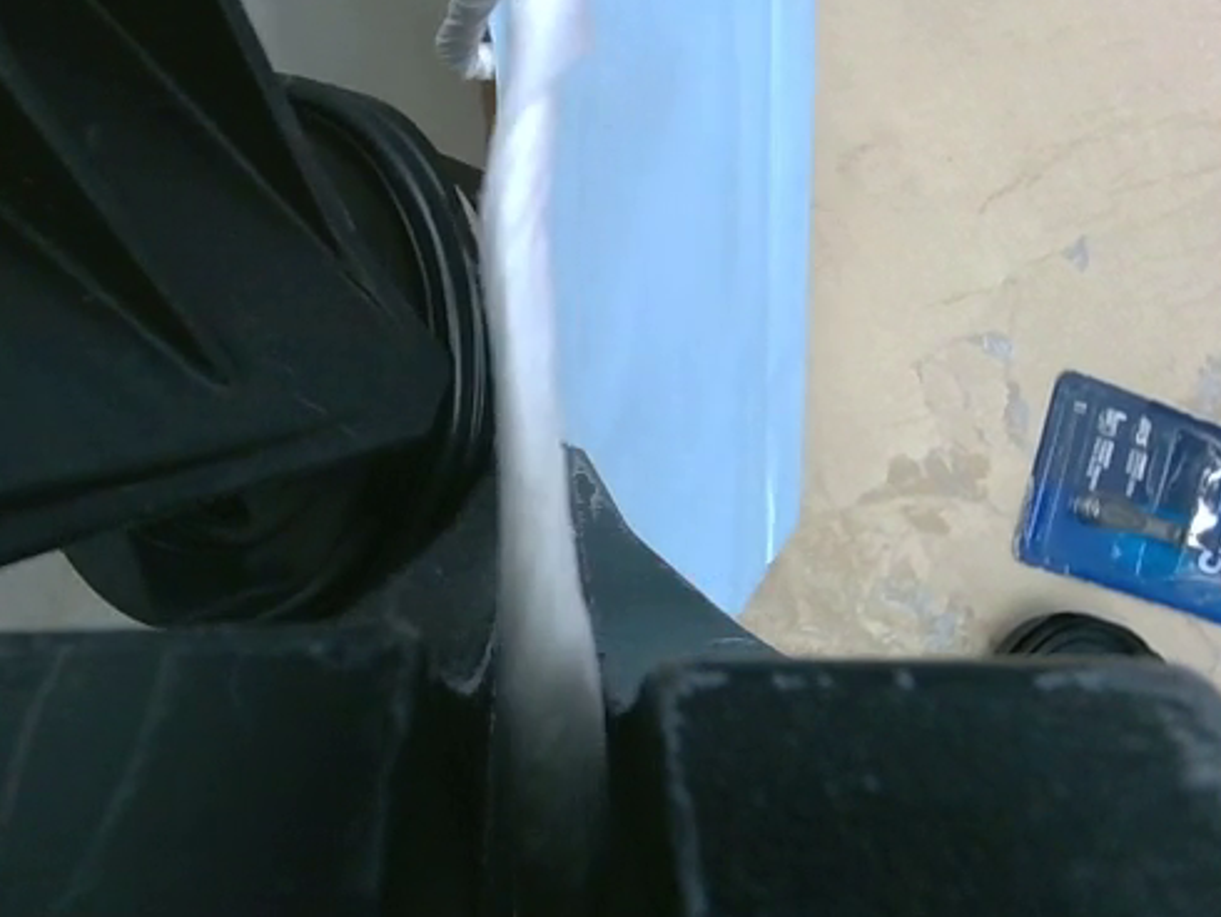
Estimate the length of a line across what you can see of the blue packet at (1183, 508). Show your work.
Physical size ~ 9.9 cm
Edge pixels: (1155, 598), (1210, 425)
Size in the image = sqrt((1210 - 1155)**2 + (598 - 425)**2) = 182 px
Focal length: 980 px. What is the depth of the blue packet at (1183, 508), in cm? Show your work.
Depth = focal length * physical size / size in the image = 980 * 9.9 / 182 = 53.3 cm
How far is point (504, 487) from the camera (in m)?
0.118
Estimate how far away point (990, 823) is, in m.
0.030
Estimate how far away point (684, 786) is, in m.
0.033
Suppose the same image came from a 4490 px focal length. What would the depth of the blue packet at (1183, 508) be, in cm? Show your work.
Depth = focal length * physical size / size in the image = 4490 * 9.9 / 182 = 244.2 cm
